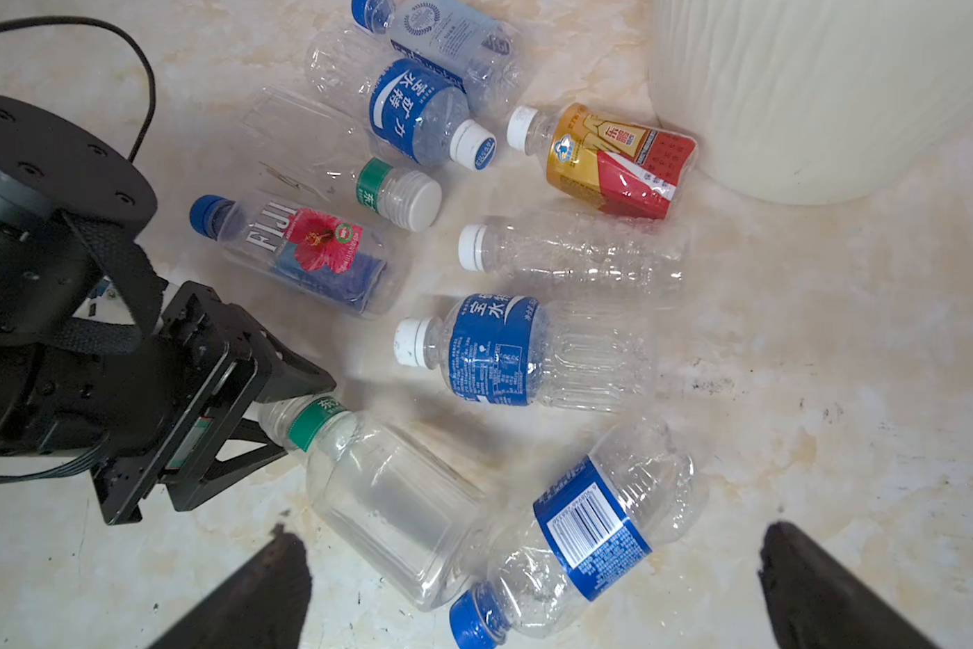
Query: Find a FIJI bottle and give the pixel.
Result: [311, 248]
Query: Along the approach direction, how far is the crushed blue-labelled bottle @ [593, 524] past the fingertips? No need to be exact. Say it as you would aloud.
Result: ten centimetres
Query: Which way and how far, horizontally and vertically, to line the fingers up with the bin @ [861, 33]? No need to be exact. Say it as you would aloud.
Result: right: fourteen centimetres, up: nine centimetres
